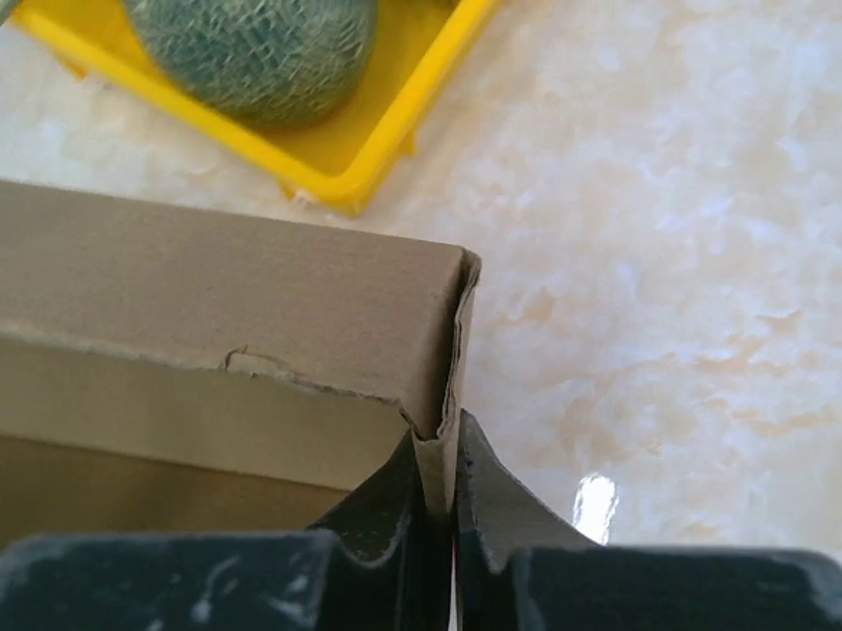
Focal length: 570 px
**Give the lateral move that would center the gripper on the melon at (273, 63).
A) left by 8.0 cm
B) right by 8.0 cm**
A) left by 8.0 cm

**Estimate how much forward motion is left before the fingertips draw level with the melon at (273, 63).
A) 18.1 cm
B) 37.7 cm**
A) 18.1 cm

